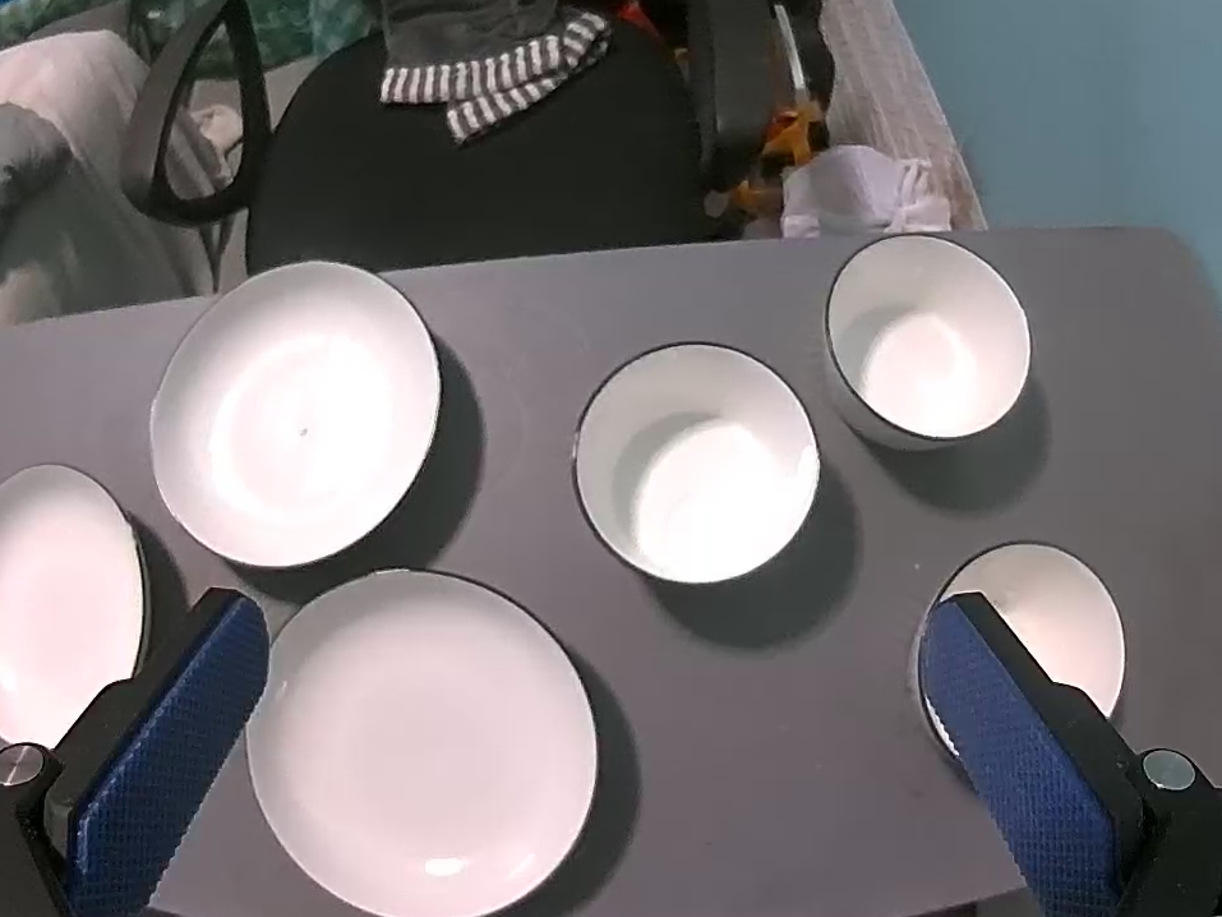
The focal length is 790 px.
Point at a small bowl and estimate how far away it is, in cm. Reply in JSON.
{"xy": [696, 460], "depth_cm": 38.8}
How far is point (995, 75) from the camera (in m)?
0.667
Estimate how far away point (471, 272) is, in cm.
44.4
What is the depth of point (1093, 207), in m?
0.546
